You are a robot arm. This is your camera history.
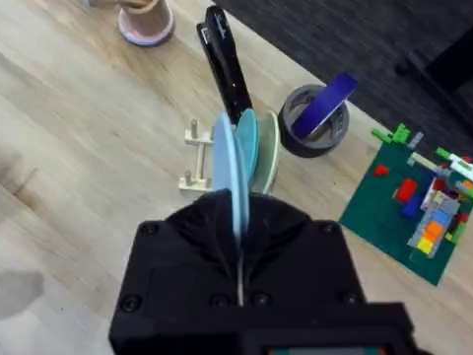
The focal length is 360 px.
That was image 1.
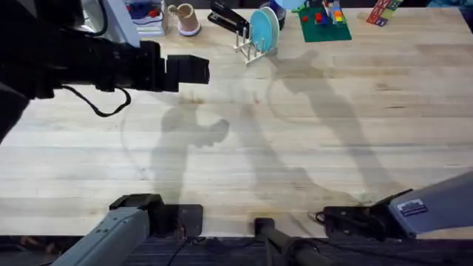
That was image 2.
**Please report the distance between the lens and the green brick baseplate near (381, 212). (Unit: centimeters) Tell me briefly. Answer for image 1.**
The camera is 51 centimetres from the green brick baseplate near (381, 212).

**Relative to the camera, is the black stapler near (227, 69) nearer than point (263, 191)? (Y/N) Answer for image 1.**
N

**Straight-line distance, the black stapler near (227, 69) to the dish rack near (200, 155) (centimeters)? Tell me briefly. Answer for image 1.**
My estimate is 12 centimetres.

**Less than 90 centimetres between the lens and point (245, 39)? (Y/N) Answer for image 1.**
Y

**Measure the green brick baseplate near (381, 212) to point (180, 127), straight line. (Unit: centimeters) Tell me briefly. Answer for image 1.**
About 31 centimetres, straight-line.

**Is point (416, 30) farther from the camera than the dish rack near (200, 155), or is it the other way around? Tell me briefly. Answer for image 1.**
Point (416, 30), it's more distant.

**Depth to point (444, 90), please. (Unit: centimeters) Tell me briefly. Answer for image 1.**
146 centimetres or so.

